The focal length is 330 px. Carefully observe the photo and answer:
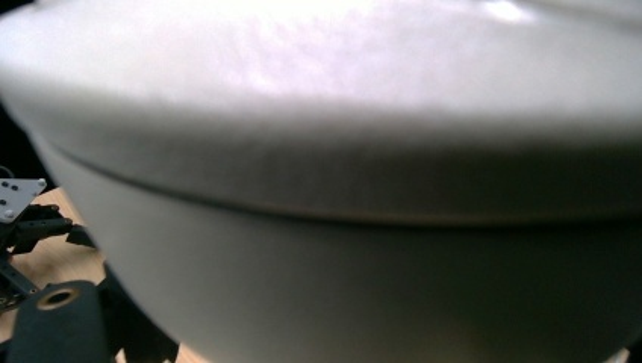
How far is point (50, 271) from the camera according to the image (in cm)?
36.6

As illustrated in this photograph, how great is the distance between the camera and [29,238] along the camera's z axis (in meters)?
0.345

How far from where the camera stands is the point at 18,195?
342 mm

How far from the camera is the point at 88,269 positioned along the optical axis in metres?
0.369
